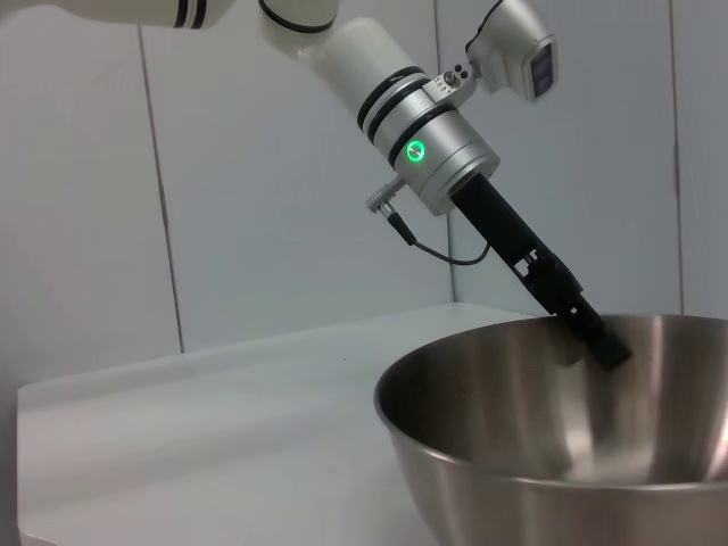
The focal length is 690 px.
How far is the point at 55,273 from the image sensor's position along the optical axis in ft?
2.601

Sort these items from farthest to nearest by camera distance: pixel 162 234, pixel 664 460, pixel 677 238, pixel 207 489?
pixel 162 234
pixel 677 238
pixel 207 489
pixel 664 460

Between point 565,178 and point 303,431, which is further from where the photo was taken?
point 565,178

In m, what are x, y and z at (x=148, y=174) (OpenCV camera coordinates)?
(-0.269, -0.120, 0.833)

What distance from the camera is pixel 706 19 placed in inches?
24.03

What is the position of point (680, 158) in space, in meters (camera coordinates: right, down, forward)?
(0.293, -0.110, 0.659)

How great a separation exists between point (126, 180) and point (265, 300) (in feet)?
0.747

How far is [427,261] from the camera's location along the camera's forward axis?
1.018 metres

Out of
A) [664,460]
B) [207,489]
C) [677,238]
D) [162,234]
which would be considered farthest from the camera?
[162,234]

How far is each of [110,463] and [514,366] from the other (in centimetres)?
31.1

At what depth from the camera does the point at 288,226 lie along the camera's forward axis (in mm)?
916

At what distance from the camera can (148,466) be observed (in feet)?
1.650

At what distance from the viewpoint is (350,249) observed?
96.1 centimetres

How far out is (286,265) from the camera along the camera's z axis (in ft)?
3.014

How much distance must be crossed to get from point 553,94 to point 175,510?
60.3 centimetres

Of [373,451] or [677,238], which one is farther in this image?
[677,238]

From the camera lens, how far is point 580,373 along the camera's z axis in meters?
0.407

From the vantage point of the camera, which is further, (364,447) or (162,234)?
(162,234)

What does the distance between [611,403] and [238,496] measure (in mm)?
236

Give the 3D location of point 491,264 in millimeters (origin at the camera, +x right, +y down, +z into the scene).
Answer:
(166, -14, 950)

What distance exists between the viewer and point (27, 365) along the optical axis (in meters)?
0.785

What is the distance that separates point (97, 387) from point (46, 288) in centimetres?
14.0

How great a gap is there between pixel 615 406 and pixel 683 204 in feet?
1.128
